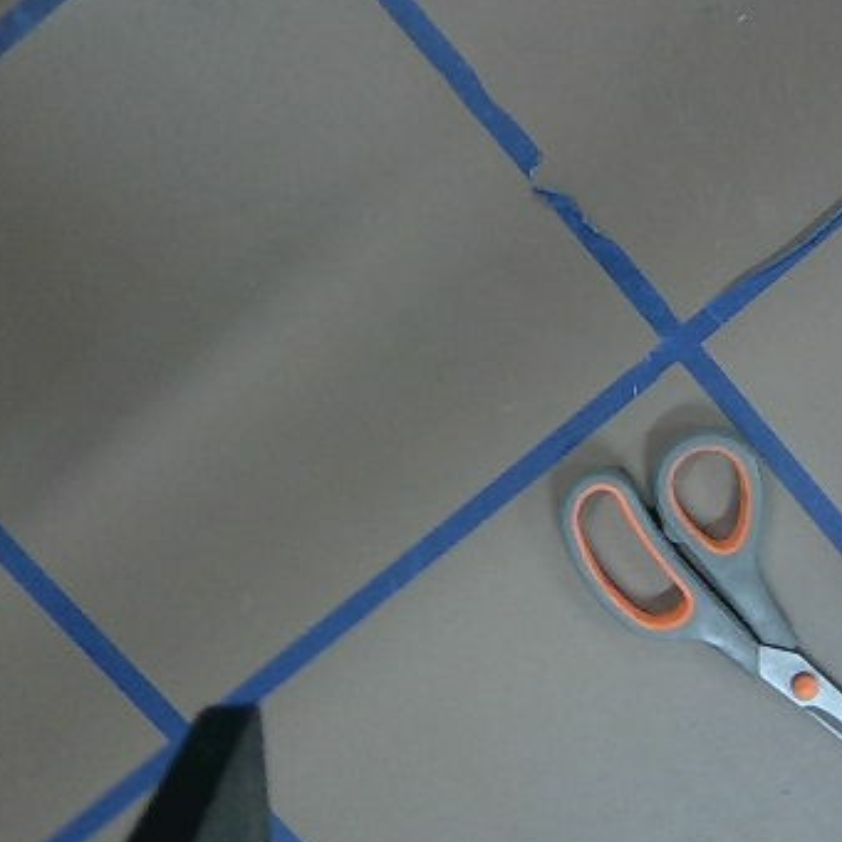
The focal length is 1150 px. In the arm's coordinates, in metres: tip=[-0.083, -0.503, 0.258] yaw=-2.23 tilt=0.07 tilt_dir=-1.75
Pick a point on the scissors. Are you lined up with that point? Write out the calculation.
Scissors: pixel (724, 605)
Where the gripper would land: (517, 412)
Gap right in the image ≈ 0.077 m
Gap up in the image ≈ -0.075 m
Image right, in the arm's axes = (cos(yaw), sin(yaw)) = (cos(-2.23), sin(-2.23)) = (-0.612, -0.790)
Image up, in the arm's axes = (-sin(yaw), cos(yaw)) = (0.790, -0.612)
Move = gap right · image right + gap up · image up = 0.077 · (-0.612, -0.790) + (-0.075) · (0.790, -0.612) = (-0.106, -0.015) m
Goal = tip + move = (-0.083, -0.503) + (-0.106, -0.015) = (-0.189, -0.518) m
Length of the move = √((-0.106)² + (-0.015)²) = 0.107 m
Lined up (within 0.02 m)? 0.107 ≥ 0.02, so no
